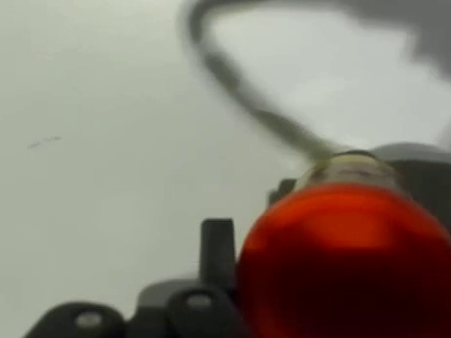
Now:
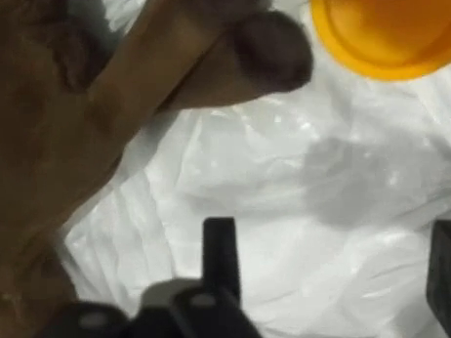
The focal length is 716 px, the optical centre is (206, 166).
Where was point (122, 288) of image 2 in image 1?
out of view
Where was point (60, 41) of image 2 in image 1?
out of view
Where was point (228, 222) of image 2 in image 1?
on the gripper
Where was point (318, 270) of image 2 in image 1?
out of view
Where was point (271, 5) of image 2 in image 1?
out of view
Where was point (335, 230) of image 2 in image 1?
out of view
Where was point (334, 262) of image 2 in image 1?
out of view
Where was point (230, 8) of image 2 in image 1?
out of view
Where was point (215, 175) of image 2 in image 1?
out of view
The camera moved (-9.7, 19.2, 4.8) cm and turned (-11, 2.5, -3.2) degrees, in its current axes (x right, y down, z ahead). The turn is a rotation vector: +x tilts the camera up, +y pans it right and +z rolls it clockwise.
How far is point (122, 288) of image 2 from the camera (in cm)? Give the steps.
Same point in image 1: out of view, so can't triangulate
Estimated depth ≈ 32.0 cm
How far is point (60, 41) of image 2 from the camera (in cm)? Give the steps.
Same point in image 1: out of view, so can't triangulate
Estimated depth ≈ 24.1 cm
